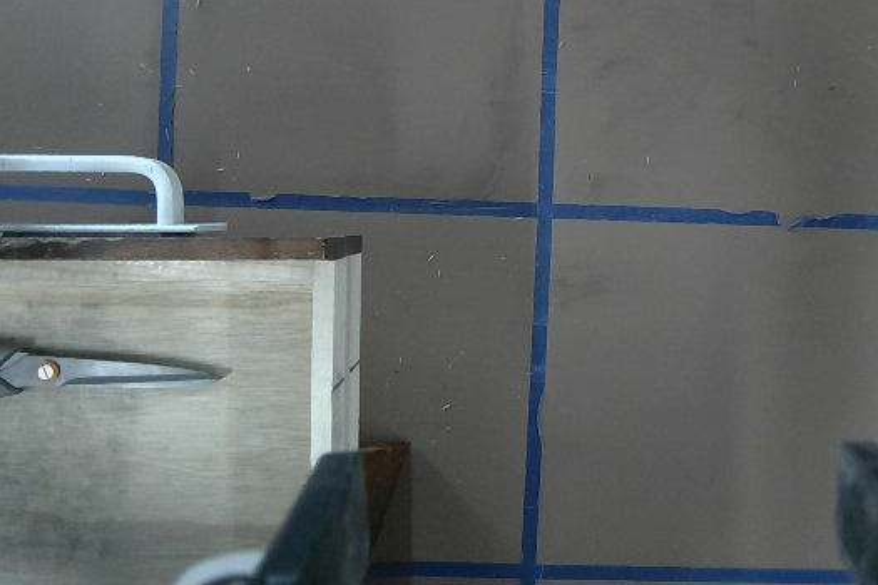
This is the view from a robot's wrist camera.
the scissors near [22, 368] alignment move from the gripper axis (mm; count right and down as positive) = [-260, 51]
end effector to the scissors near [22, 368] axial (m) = 0.203
